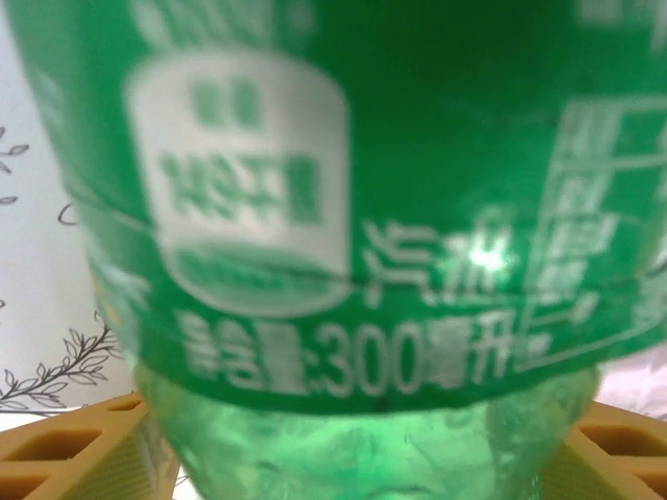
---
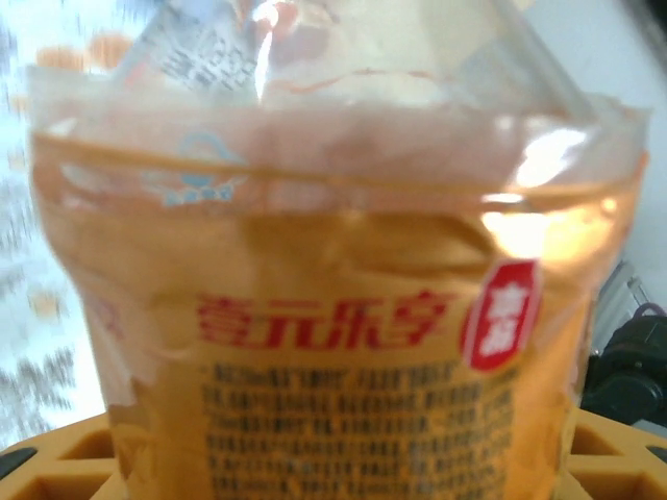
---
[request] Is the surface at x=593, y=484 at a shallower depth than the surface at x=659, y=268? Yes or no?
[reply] Yes.
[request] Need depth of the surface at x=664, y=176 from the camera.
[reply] The picture puts the surface at x=664, y=176 at a depth of 58.4 cm.
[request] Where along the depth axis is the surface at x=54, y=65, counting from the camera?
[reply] The picture puts the surface at x=54, y=65 at a depth of 28.1 cm.
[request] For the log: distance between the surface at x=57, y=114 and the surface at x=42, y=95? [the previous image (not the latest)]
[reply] The 3D distance between the surface at x=57, y=114 and the surface at x=42, y=95 comes to 0.3 cm.
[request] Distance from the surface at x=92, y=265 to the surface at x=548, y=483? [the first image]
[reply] Between the surface at x=548, y=483 and the surface at x=92, y=265, the distance is 9.4 cm.
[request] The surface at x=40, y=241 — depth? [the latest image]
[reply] The surface at x=40, y=241 lies at roughly 24.4 cm from the camera.
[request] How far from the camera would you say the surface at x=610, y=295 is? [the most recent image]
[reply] Seen from the camera, the surface at x=610, y=295 lies at a depth of 57.0 cm.
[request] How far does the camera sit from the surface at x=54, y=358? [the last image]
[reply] From the look of it, the surface at x=54, y=358 is 23.0 cm from the camera.
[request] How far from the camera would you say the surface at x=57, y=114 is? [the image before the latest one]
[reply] The depth at the surface at x=57, y=114 is 6.9 cm.
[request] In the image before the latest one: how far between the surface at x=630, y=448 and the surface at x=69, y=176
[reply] As the crow flies, the surface at x=630, y=448 to the surface at x=69, y=176 is 10.9 cm.
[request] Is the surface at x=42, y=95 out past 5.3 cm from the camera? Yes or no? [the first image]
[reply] Yes.
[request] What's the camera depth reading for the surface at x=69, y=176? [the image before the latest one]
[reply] The surface at x=69, y=176 has a depth from the camera of 7.4 cm.
